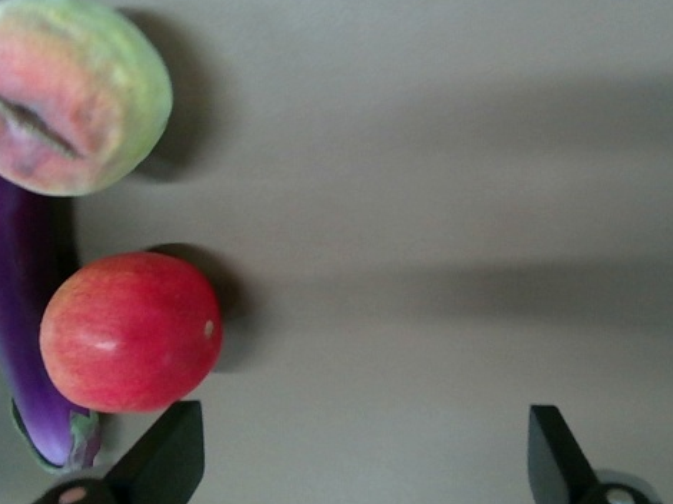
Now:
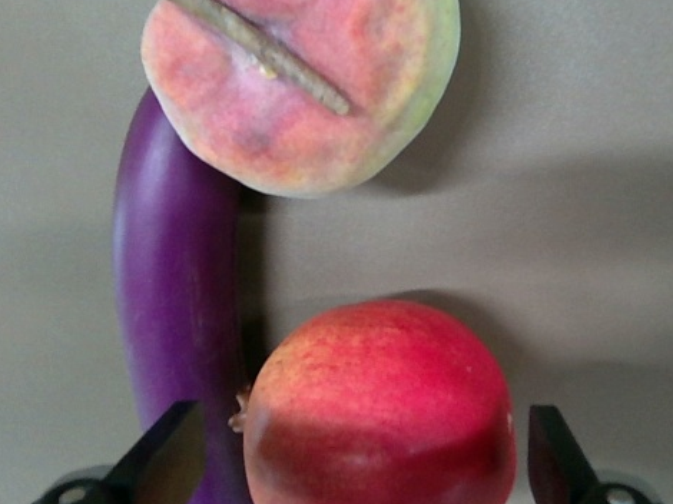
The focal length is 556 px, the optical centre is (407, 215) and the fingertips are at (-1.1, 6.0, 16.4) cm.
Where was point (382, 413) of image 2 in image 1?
[112, 320]
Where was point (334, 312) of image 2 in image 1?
[101, 260]
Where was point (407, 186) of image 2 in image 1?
[163, 177]
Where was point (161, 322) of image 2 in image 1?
out of view
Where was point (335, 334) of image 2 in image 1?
[95, 275]
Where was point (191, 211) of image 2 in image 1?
[3, 198]
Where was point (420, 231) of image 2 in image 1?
[172, 207]
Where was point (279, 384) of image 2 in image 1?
[57, 304]
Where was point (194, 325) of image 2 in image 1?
[15, 265]
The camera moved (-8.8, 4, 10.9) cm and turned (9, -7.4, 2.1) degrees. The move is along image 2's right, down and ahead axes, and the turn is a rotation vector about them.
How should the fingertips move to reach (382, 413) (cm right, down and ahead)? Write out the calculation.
In image 1: (112, 320)
Lens distortion: small
Without the rotation = (112, 320) rotated by (-9, 7.4, -2.1) degrees = (194, 415)
Shift in x = 194 - 382 = -188 px
Pixels from centre = 194 - 407 = -213 px
Depth = (focal length * move right - pixels from centre * move ahead) / shift = (556 * (-8.8) - (-213) * 10.9) / (-188) = (-4892.8 - (-2321.7)) / (-188) = -2571.1 / (-188) = 13.7 cm
Right of the camera = (x - centre x) * depth / focal length = (382 - 407) * 13.7 / 556 = -0.6 cm
Down from the camera = (y - centre y) * depth / focal length = (413 - 215) * 13.7 / 556 = 4.9 cm
Offset = (right, down, depth) - fingertips = (-0.6, 4.9, 13.7) - (-1.1, 6.0, 16.4) = (0.5, -1.1, -2.7) cm
Between the fingers? maybe
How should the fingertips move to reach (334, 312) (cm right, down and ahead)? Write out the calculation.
In image 1: (101, 260)
Lens distortion: small
Without the rotation = (101, 260) rotated by (-9, 7.4, -2.1) degrees = (186, 354)
Shift in x = 186 - 334 = -148 px
Pixels from centre = 186 - 407 = -221 px
Depth = (focal length * move right - pixels from centre * move ahead) / shift = (556 * (-8.8) - (-221) * 10.9) / (-148) = (-4892.8 - (-2408.9)) / (-148) = -2483.9 / (-148) = 16.8 cm
Right of the camera = (x - centre x) * depth / focal length = (334 - 407) * 16.8 / 556 = -2.2 cm
Down from the camera = (y - centre y) * depth / focal length = (312 - 215) * 16.8 / 556 = 2.9 cm
Offset = (right, down, depth) - fingertips = (-2.2, 2.9, 16.8) - (-1.1, 6.0, 16.4) = (-1.1, -3.1, 0.4) cm
Between the fingers? no
